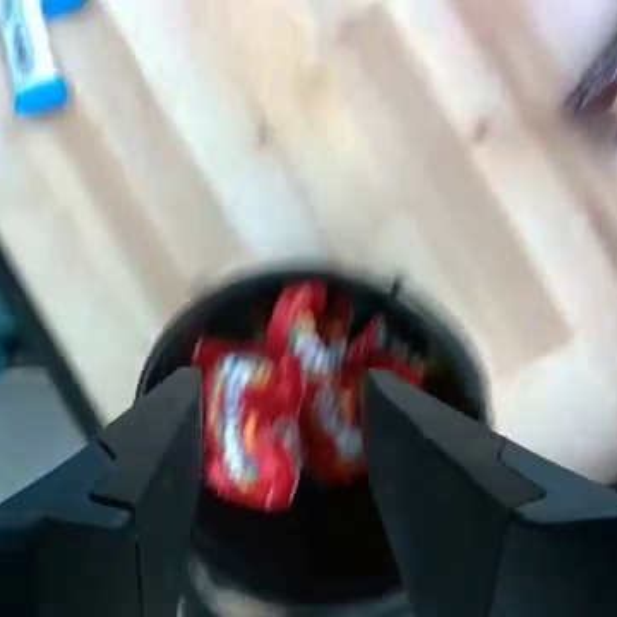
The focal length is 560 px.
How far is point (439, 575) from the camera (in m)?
0.077
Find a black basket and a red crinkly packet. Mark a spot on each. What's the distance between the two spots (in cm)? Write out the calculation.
Black basket: at (304, 556), depth ≈ 26.1 cm
Red crinkly packet: at (251, 379), depth ≈ 25.7 cm
Offset across the image ≈ 8.7 cm
Depth offset = 26.1 - 25.7 = 0.4 cm
Total distance = √(offset across the image² + depth offset²) = √(8.7² + 0.4²) = 8.7 cm
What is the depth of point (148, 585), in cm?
6.1
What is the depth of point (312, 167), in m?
0.322
